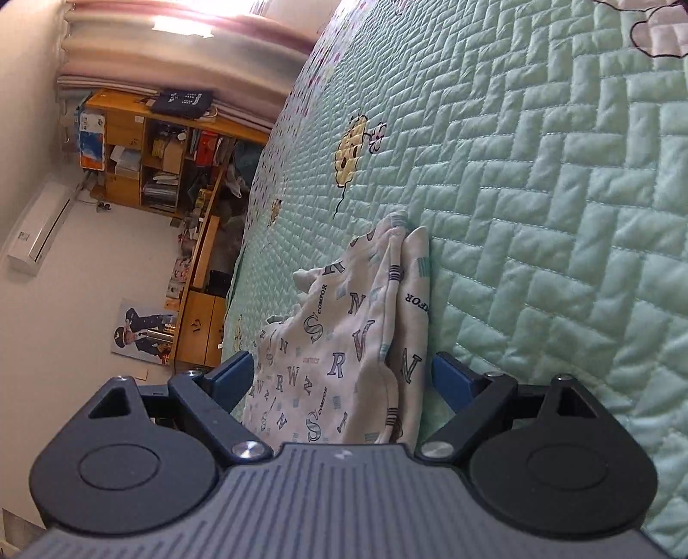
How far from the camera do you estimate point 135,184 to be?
212.8cm

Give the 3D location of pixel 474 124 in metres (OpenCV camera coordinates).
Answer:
(0.079, -0.096, 0.170)

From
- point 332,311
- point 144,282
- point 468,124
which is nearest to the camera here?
point 468,124

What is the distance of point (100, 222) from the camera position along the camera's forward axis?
2085mm

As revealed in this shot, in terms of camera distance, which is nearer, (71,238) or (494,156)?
(494,156)

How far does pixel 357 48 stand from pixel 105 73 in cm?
240.7

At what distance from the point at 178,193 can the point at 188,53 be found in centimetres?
111.3

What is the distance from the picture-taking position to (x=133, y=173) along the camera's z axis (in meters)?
2.04

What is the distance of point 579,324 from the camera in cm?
9.3

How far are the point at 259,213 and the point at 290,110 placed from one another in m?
0.42

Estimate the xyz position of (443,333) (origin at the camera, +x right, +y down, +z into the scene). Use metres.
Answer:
(0.051, 0.028, 0.161)

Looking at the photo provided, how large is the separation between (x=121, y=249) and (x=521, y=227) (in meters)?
2.70

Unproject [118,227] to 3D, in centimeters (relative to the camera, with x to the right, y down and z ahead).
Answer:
(-188.0, -44.1, 216.2)

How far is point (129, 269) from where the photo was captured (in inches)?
80.63

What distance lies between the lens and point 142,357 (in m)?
1.81

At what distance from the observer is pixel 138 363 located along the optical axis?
70.36 inches

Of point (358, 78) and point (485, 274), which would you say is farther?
point (358, 78)

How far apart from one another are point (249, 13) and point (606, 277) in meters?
2.40

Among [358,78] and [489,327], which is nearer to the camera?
[489,327]

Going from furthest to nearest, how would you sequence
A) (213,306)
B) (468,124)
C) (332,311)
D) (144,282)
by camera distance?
1. (144,282)
2. (213,306)
3. (332,311)
4. (468,124)

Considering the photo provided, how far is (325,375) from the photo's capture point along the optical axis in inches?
9.75

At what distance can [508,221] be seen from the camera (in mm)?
137

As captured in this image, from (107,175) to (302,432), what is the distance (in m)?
2.79
